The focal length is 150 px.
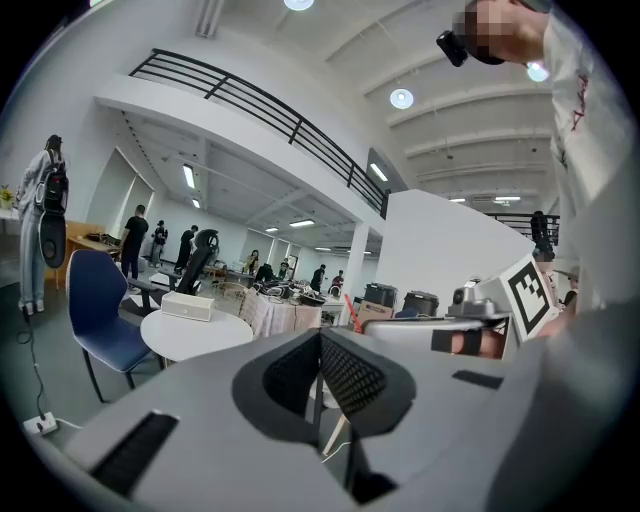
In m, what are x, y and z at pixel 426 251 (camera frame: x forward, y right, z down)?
(3.079, 2.511, -0.094)

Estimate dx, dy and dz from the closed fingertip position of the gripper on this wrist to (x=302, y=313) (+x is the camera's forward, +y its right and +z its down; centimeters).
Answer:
(133.3, -16.8, 52.5)

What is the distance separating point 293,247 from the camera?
5.474 metres

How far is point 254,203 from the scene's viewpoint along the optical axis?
424.2 centimetres

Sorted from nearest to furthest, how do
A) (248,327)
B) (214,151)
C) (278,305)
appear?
(248,327) → (278,305) → (214,151)

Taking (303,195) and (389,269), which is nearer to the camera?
(303,195)

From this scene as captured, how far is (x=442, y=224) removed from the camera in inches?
115.43

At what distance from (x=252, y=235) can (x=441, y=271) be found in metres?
5.857

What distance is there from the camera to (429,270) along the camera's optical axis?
9.658ft

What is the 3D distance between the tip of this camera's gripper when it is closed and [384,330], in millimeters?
51

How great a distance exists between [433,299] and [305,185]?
288.8 centimetres

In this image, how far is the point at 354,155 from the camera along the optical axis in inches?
131.87

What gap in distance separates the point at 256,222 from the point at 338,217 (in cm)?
313.1

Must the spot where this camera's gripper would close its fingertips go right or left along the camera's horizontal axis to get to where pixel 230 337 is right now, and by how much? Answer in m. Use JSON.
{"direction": "left", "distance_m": 0.388}

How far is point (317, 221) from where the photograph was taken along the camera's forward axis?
4141 mm

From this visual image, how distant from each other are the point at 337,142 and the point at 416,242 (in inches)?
118.48

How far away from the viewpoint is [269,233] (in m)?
5.505

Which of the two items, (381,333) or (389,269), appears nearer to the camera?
(381,333)

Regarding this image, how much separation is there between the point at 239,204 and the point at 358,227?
3.838 metres

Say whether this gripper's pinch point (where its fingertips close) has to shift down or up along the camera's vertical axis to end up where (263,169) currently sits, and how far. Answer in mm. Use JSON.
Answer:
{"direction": "up", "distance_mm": 1692}

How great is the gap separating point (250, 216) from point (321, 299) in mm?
4942

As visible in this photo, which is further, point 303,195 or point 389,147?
point 389,147

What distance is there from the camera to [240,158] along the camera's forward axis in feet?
7.440

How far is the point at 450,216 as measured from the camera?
9.284ft

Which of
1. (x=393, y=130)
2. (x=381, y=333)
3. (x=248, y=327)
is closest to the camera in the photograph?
(x=381, y=333)

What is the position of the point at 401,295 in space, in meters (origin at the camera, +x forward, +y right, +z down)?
(3.216, 1.941, 0.938)

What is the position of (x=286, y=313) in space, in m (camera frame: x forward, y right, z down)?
(1.323, -0.295, 0.535)
